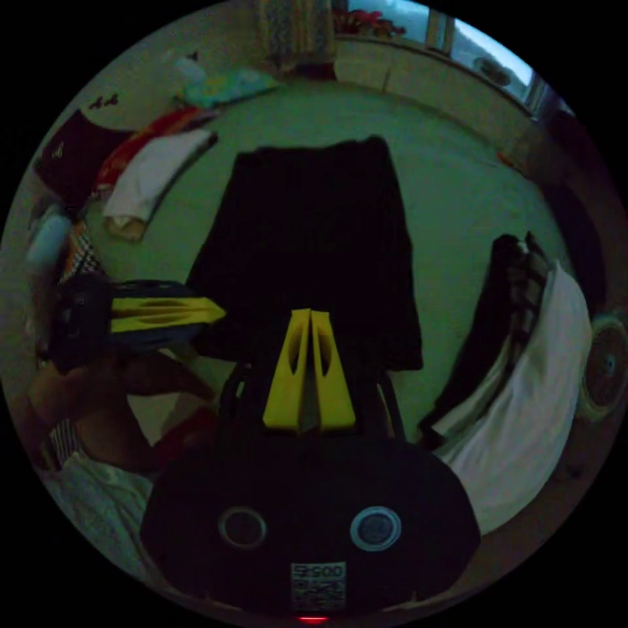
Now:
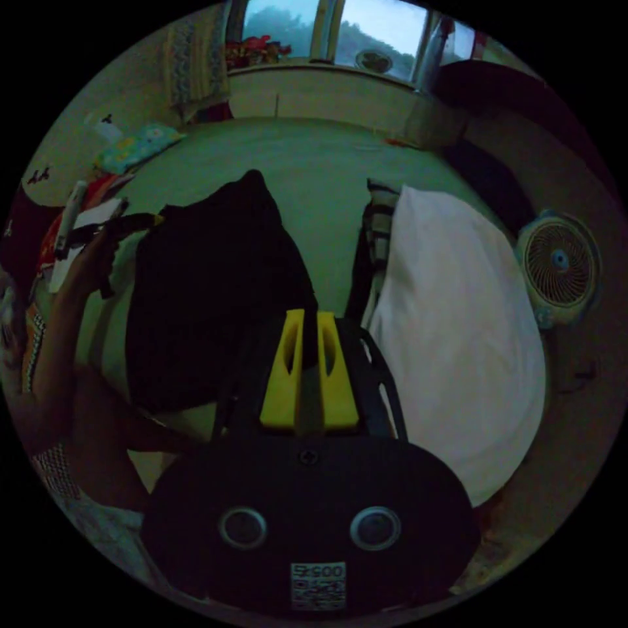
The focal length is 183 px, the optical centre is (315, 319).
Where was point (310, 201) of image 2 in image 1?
[445, 209]
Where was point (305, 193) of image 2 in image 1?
[440, 197]
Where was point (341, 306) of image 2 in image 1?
[460, 348]
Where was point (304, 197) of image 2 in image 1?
[439, 202]
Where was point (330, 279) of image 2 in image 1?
[457, 314]
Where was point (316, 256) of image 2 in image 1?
[449, 281]
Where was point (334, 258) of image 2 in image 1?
[464, 290]
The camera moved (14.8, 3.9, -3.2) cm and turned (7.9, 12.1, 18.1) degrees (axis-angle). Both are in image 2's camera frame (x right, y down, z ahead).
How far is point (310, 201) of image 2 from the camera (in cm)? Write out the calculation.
Match in image 1: (445, 209)
Lens distortion: too large to triangulate
Depth by eye ≈ 42.0 cm
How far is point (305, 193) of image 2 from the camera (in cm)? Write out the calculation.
Match in image 1: (440, 197)
Lens distortion: too large to triangulate
Depth by eye ≈ 43.2 cm
